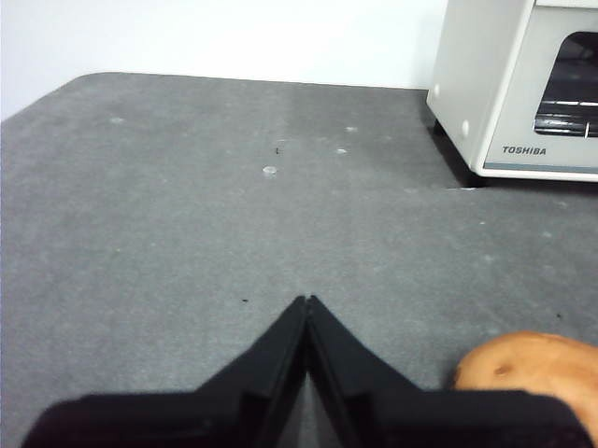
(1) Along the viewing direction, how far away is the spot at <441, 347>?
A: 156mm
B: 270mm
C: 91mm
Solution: B
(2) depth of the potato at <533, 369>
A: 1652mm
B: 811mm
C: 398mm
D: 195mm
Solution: D
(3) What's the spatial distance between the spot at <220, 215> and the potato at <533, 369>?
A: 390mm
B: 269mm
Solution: B
